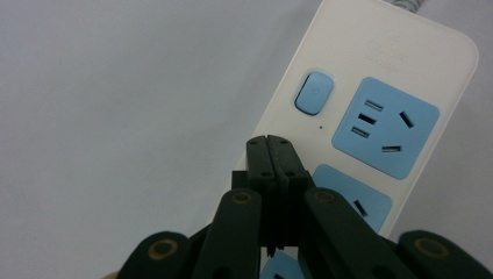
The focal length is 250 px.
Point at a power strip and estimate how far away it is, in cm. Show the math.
Position in the image: (377, 77)
Edge pixels: (290, 65), (436, 142)
Size in the image = √((436 - 290)² + (142 - 65)²) = 165 px
Physical size ≈ 6.9 cm
Depth = focal length × physical size / size in the image = 250 × 6.9 / 165 = 10.5 cm
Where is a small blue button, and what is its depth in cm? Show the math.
Position in the image: (315, 90)
Edge pixels: (305, 111), (323, 75)
Size in the image = √((323 - 305)² + (111 - 75)²) = 40 px
Physical size ≈ 1.8 cm
Depth = focal length × physical size / size in the image = 250 × 1.8 / 40 = 11.2 cm
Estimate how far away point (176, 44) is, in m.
0.15
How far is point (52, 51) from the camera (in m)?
0.16
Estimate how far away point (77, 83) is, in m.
0.16
